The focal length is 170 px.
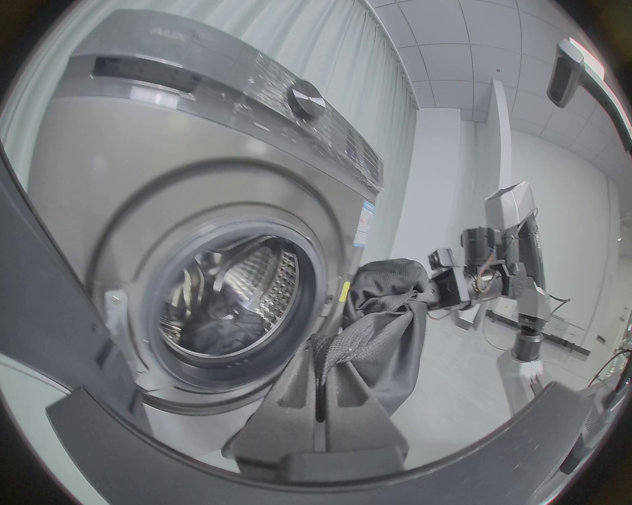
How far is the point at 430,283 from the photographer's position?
0.695ft

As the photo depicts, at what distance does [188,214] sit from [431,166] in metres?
2.971

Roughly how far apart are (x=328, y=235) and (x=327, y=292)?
136mm

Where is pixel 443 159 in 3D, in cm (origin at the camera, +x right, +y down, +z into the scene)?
(190.9, -138.0, 198.9)

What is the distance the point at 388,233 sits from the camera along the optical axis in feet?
7.227

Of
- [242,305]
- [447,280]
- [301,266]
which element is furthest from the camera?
[242,305]

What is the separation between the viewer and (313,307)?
0.364 m

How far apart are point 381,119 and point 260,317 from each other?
1.904m

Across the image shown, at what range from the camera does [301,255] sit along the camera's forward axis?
0.315m

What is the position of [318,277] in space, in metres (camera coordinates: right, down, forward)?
(0.006, 0.051, 0.340)

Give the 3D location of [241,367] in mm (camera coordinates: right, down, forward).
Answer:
(-160, 250, 306)

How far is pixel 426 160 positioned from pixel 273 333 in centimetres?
295.8

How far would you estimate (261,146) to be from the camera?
0.174m

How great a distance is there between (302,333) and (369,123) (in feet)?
5.310

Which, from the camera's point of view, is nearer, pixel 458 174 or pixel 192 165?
pixel 192 165

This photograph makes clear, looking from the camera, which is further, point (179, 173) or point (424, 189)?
point (424, 189)

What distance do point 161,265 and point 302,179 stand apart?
0.686 ft

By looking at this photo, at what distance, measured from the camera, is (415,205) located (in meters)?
2.262

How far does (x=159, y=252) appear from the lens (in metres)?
0.139

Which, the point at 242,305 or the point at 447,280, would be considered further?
the point at 242,305

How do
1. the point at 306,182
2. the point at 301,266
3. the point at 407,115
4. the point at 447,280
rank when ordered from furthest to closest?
the point at 407,115
the point at 301,266
the point at 306,182
the point at 447,280

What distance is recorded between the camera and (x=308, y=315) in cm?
36.9

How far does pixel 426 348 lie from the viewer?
981 millimetres
